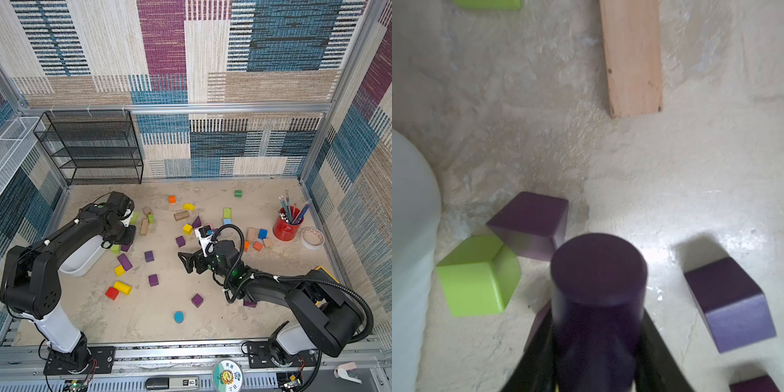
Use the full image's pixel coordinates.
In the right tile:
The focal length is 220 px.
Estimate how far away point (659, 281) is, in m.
0.142
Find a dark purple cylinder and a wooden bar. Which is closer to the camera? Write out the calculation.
Dark purple cylinder: at (599, 288), depth ≈ 5.9 cm
Wooden bar: at (633, 57), depth ≈ 9.5 cm
Depths: 5.9 < 9.5
Closer to the camera: dark purple cylinder
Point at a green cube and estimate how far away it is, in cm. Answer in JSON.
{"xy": [478, 274], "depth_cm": 11.0}
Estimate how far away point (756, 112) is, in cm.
11.2
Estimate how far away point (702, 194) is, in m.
0.125
